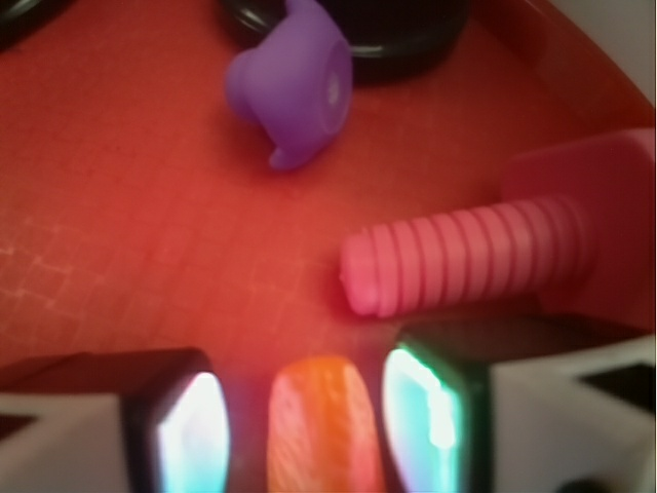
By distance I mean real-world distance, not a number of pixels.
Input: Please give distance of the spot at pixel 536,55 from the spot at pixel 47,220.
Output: That's roughly 15.4 cm.
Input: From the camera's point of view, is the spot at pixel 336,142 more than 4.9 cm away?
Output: Yes.
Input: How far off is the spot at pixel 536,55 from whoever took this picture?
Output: About 10.9 cm from the camera.
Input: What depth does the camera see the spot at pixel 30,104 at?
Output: 8.3 cm from the camera.
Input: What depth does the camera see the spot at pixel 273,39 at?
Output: About 6.0 cm.
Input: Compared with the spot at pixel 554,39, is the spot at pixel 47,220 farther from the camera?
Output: No.
